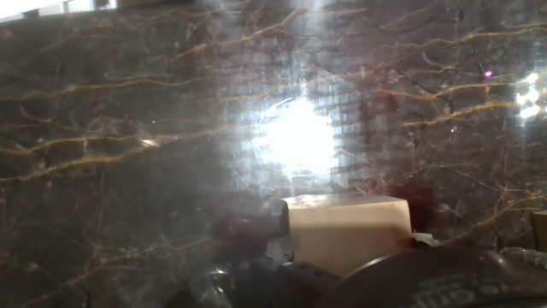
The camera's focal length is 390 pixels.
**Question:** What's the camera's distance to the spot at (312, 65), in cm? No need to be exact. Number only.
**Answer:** 25

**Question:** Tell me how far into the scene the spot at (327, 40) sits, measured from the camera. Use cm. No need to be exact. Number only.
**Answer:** 25

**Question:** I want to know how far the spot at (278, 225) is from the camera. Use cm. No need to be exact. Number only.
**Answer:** 24

